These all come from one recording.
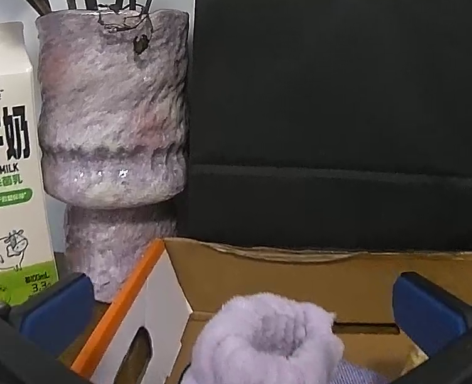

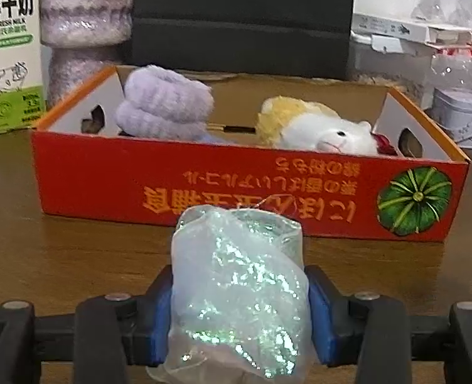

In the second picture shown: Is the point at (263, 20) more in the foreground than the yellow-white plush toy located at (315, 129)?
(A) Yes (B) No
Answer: B
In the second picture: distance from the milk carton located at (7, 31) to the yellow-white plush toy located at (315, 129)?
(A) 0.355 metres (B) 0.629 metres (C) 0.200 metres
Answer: A
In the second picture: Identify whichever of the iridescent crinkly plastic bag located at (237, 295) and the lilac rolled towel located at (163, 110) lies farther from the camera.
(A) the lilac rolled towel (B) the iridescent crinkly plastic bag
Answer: A
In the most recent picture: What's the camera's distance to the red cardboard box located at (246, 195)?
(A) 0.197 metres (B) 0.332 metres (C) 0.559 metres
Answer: B
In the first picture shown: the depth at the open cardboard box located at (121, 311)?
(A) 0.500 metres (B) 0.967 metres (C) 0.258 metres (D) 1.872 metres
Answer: C
